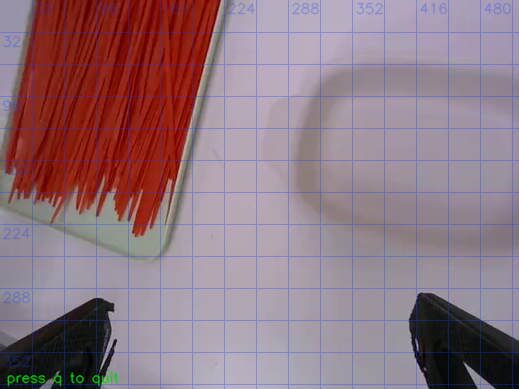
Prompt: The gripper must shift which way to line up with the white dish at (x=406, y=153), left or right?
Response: right

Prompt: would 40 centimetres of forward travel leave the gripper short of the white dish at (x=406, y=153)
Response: no

